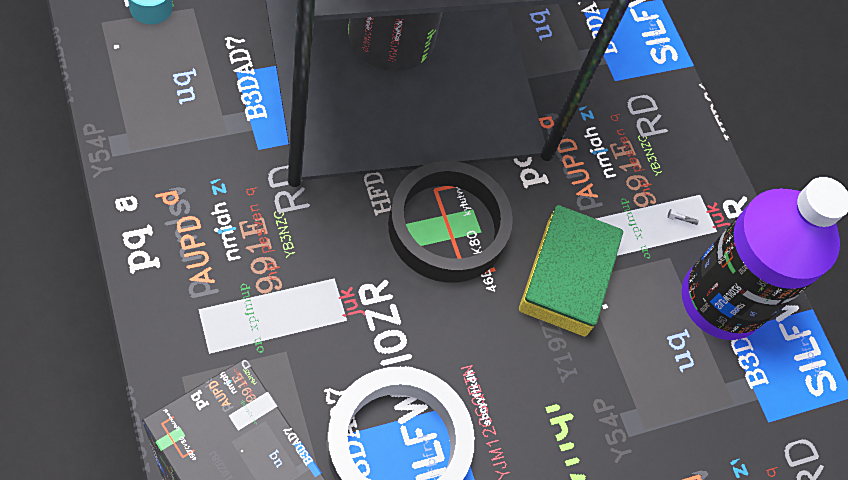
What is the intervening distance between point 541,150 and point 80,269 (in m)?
0.83

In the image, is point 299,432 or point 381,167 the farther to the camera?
point 381,167

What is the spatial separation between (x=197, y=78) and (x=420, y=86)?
7.23 inches

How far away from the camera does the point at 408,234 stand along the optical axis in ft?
2.60

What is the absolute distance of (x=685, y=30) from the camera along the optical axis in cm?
179.1

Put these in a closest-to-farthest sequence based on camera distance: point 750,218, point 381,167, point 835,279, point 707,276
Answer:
point 750,218
point 707,276
point 381,167
point 835,279

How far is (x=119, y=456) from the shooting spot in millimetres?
1346

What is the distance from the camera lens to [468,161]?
85.3 centimetres

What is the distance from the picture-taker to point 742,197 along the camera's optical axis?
88.0 centimetres

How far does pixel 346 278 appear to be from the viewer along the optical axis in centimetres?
79.6

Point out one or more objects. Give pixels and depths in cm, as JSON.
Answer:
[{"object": "bottle", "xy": [765, 258], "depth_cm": 71.3}]

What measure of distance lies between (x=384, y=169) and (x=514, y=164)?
10.9 centimetres

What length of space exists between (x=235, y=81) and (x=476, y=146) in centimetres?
20.5

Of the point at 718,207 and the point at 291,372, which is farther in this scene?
the point at 718,207

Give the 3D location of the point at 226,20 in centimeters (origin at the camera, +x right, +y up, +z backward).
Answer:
(-16.7, 18.6, -88.4)

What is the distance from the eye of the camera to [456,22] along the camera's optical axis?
911 millimetres

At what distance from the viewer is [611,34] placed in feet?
2.35

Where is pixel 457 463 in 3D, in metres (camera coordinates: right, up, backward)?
(0.023, -0.154, -0.721)
